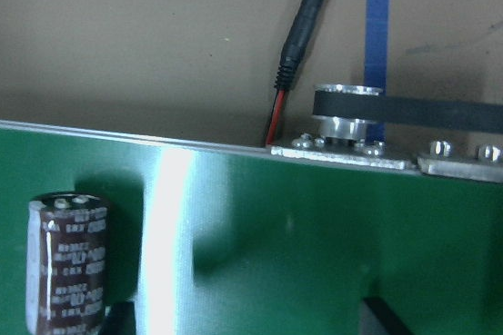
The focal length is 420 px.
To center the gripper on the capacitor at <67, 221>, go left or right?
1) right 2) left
2) left

